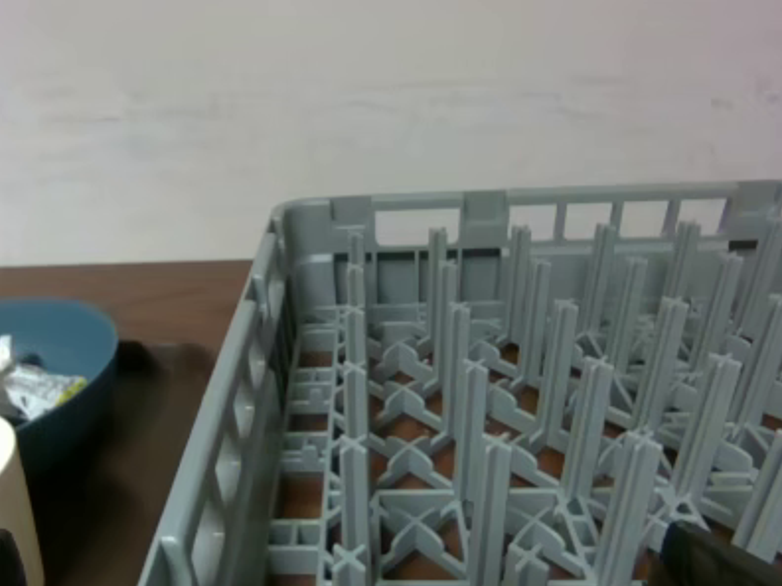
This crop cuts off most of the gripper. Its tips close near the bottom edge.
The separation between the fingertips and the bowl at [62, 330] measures 39.1 centimeters.
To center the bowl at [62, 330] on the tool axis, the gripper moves 18.3 centimeters left and 9.9 centimeters down.
